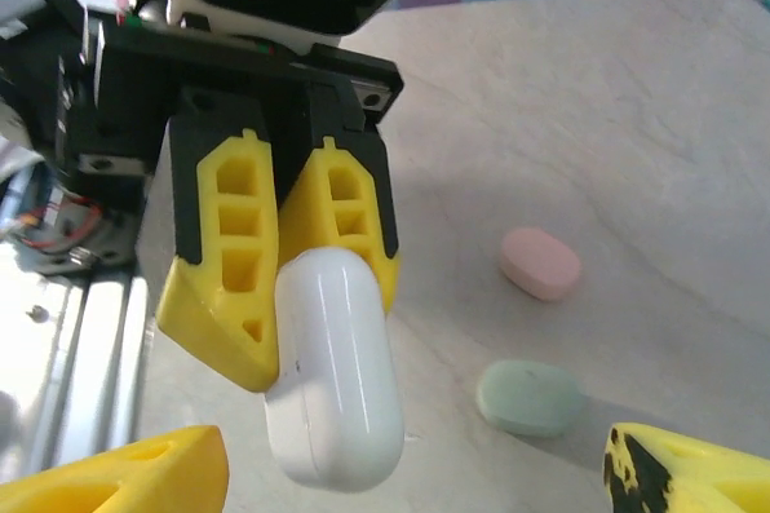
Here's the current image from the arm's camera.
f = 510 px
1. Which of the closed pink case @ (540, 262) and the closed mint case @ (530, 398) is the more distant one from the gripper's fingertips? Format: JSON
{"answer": "closed pink case"}
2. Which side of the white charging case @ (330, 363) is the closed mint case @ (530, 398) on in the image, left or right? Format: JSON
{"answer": "right"}
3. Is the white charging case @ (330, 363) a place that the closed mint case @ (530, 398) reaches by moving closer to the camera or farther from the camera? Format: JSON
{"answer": "closer"}
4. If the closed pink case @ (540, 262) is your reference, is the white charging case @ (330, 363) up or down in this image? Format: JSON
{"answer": "down"}
